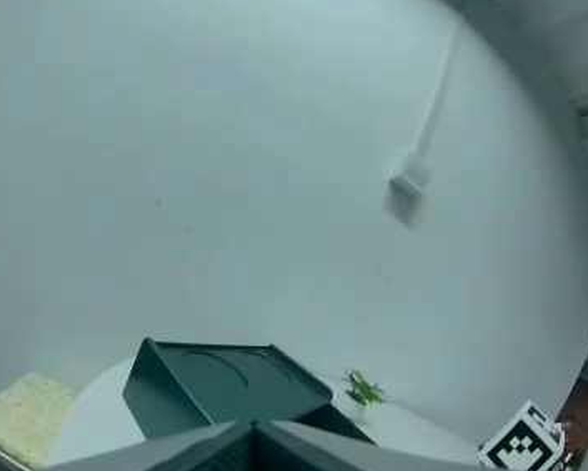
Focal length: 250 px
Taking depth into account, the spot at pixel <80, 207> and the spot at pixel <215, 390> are 57.1 centimetres apart.
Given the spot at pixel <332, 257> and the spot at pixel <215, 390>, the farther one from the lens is the spot at pixel <332, 257>.
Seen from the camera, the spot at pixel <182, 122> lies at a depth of 55.9 centimetres.
